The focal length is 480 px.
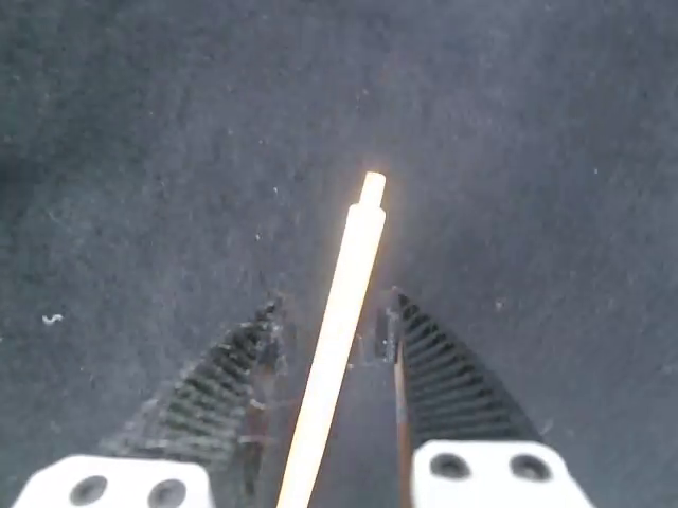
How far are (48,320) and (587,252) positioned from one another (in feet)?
0.57

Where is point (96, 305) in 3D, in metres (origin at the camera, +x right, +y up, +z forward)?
(-0.071, -0.018, 0.145)

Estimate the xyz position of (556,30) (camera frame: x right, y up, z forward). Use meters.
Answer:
(0.066, 0.064, 0.143)

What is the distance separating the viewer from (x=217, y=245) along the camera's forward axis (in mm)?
146

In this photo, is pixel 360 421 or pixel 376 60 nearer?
pixel 376 60

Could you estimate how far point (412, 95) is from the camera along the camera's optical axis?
14.2 cm

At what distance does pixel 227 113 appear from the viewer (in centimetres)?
13.6

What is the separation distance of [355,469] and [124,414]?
0.08m

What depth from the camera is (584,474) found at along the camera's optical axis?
0.630 ft

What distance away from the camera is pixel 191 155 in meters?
0.14

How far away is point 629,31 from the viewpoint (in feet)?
0.48

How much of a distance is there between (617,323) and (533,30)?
0.11 m

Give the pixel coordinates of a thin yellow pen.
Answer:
(341, 307)

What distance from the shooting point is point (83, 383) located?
15.1cm

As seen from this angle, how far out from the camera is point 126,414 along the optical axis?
156 mm

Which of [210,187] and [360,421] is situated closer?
[210,187]

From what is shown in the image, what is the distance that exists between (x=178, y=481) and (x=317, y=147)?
0.10 meters
